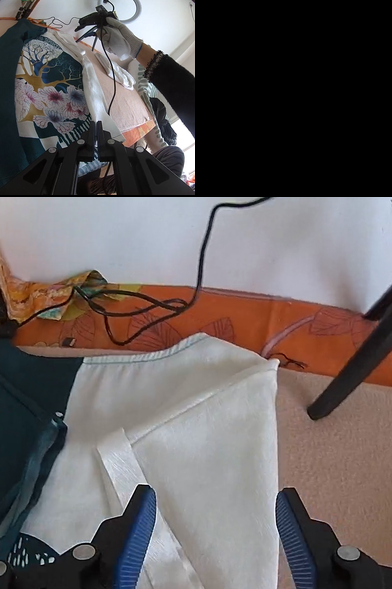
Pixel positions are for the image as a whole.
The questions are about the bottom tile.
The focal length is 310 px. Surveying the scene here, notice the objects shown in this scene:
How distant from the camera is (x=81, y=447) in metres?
0.223

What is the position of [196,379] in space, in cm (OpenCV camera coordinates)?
(0.1, -1.1, 23.8)

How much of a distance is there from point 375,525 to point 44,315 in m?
0.370

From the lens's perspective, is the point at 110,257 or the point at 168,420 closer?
the point at 168,420

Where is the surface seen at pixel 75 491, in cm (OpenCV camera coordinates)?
(-8.9, 7.0, 20.4)

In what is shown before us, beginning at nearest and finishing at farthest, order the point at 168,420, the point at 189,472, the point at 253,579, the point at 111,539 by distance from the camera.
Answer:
the point at 111,539 < the point at 253,579 < the point at 189,472 < the point at 168,420

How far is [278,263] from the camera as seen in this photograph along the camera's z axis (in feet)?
0.814

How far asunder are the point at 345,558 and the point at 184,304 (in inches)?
10.62

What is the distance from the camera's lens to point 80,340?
0.942 feet

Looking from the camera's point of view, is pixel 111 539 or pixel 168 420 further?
pixel 168 420

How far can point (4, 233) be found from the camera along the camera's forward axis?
26.4cm

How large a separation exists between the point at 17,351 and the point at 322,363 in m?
0.297

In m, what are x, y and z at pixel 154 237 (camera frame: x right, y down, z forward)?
(-0.039, -0.144, 0.255)

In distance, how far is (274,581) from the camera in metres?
0.156

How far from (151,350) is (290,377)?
0.122m

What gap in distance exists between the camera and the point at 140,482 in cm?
20.0

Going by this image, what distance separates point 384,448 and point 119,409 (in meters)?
0.208

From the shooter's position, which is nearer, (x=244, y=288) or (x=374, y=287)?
(x=374, y=287)

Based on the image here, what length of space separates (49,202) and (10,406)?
0.198 meters

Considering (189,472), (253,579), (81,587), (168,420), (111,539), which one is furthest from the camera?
(168,420)

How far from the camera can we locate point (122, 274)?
0.302 meters

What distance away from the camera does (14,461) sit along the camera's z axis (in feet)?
0.720

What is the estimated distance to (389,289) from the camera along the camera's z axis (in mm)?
226
